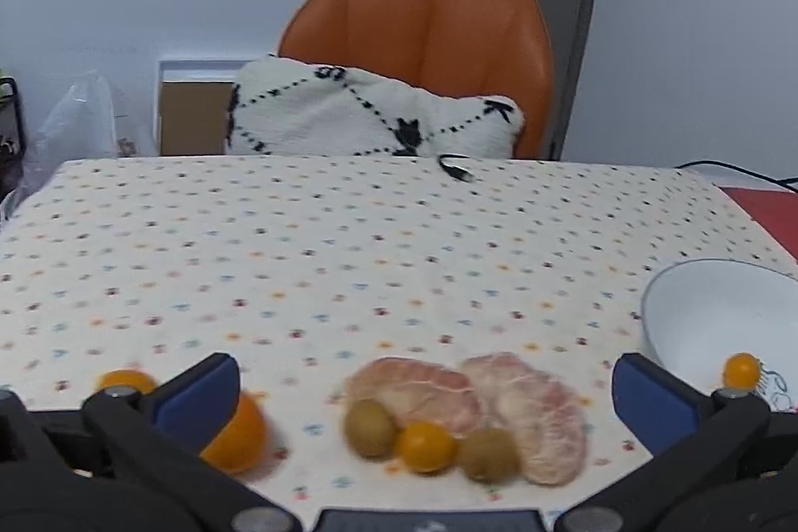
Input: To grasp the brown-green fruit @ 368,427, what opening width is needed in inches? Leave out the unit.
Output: 1.0
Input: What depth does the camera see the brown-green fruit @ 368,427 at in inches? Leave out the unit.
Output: 9.6
